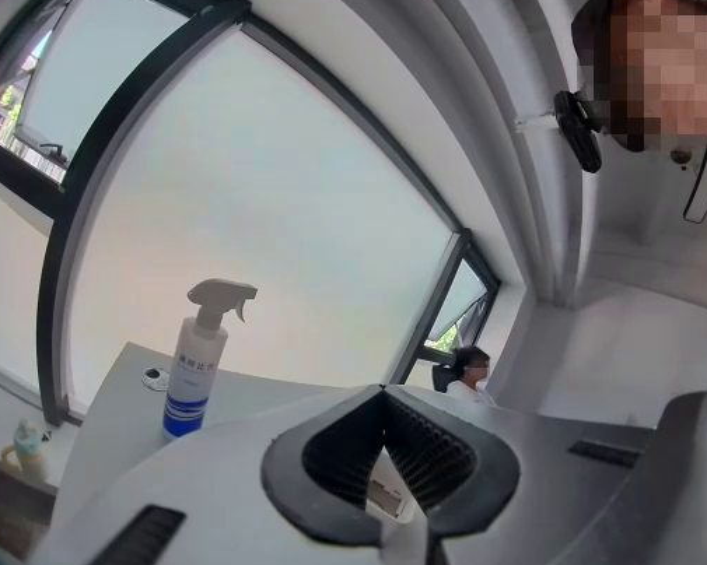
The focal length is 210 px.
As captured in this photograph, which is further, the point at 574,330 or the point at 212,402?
the point at 574,330

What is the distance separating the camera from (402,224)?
41.80 inches

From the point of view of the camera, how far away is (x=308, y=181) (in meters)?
0.773

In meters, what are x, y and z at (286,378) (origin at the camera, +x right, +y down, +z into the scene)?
(-0.311, 0.431, 0.903)

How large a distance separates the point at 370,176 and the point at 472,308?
158.6 centimetres

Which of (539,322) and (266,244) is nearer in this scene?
(266,244)

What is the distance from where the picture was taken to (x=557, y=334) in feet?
5.517

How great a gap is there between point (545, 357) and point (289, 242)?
106.45 inches

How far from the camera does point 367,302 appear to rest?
1054 mm

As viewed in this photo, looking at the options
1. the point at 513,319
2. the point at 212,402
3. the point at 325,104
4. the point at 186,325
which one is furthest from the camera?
the point at 513,319

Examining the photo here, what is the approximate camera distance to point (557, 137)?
536 mm

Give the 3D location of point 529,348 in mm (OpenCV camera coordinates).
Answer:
(2003, 779, 1870)

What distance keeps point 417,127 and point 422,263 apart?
0.732m

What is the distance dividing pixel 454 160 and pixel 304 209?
0.661 meters

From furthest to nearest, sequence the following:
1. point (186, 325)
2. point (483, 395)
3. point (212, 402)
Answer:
point (483, 395) > point (212, 402) > point (186, 325)

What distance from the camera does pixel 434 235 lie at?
1214 mm

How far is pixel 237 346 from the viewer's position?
0.763m

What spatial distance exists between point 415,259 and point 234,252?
2.946 ft

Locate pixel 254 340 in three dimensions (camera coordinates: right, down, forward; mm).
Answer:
(-395, 227, 796)

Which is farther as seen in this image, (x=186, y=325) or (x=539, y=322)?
(x=539, y=322)

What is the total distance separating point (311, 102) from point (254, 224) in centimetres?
52.9

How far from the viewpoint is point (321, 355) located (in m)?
0.976

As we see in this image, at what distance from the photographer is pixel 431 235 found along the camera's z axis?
120.3 centimetres
